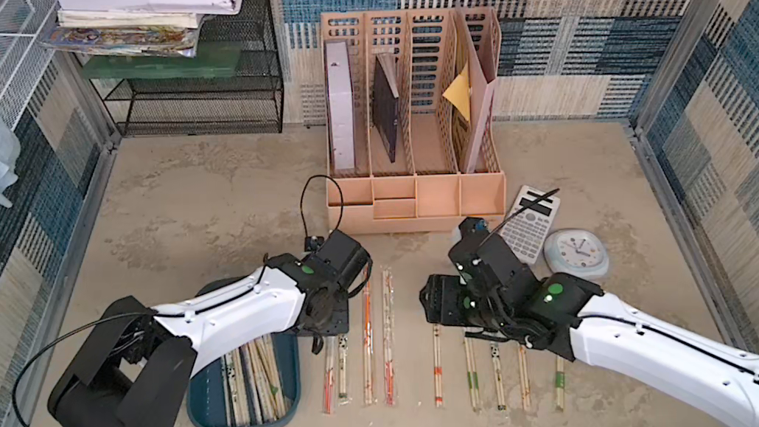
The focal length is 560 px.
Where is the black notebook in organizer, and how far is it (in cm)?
(384, 80), 106.9 cm
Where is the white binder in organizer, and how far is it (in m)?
(338, 74), 1.039 m
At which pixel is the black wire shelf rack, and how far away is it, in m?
(252, 102), 1.222 m
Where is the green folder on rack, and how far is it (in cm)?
(213, 60), 103.6 cm
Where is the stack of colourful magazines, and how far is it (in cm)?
(87, 33), 83.9 cm
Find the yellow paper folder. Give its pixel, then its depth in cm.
(457, 93), 91.8 cm
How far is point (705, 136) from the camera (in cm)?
106.1
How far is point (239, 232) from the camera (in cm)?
107.0
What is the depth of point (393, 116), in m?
1.064
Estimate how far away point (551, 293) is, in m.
0.602
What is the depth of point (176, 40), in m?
0.823
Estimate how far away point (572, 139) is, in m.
1.229
